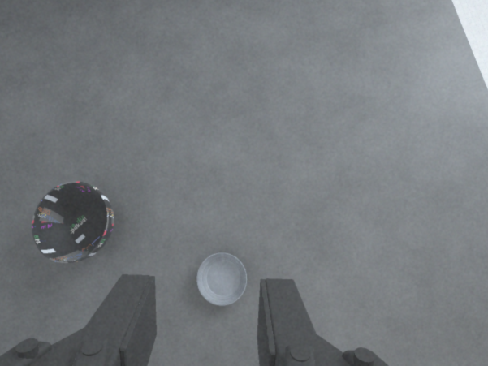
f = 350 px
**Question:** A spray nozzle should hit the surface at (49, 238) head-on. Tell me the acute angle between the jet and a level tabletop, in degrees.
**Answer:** 21°.

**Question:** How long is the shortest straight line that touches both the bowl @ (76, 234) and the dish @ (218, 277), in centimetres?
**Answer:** 11.5 cm.

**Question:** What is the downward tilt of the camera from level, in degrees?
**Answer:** 76°.

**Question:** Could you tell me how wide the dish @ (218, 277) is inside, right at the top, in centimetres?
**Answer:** 5.8 cm.

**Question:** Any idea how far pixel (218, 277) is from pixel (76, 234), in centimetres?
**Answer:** 19.5 cm.

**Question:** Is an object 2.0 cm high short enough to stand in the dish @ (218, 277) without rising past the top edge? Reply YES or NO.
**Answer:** NO.

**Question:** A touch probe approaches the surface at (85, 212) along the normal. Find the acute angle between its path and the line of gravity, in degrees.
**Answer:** 0°.

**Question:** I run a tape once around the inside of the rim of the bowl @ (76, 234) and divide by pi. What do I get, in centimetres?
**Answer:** 9.3 cm.

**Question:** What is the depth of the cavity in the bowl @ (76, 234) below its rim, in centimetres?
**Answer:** 4.6 cm.

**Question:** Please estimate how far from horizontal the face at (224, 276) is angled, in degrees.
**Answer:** 0°.

